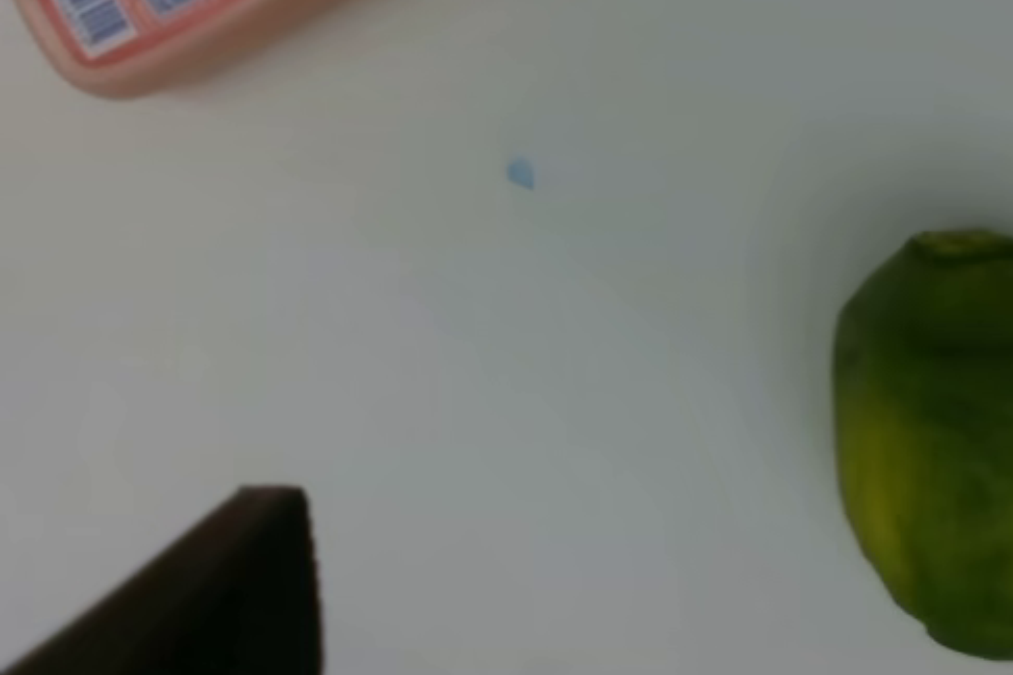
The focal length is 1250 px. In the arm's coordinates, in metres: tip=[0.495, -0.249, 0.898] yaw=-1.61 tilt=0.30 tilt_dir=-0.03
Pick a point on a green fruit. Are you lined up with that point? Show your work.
Green fruit: pixel (993, 436)
Spot straight below the gripper: (684, 292)
Gap right in the picture ≈ 0.055 m
Gap up in the picture ≈ -0.018 m
Picture right, in the arm's axes = (cos(yaw), sin(yaw)) = (cos(-1.61), sin(-1.61)) = (-0.039, -0.999)
Picture up, in the arm's axes = (-sin(yaw), cos(yaw)) = (0.999, -0.039)
Move = gap right × picture right + gap up × picture up = 0.055 × (-0.039, -0.999) + (-0.018) × (0.999, -0.039) = (-0.020, -0.054) m
New position = tip + move = (0.495, -0.249) + (-0.020, -0.054) = (0.475, -0.303) m
Length of the move = √((-0.020)² + (-0.054)²) = 0.058 m
Lined up (within 0.02 m)? 0.058 ≥ 0.02, so no
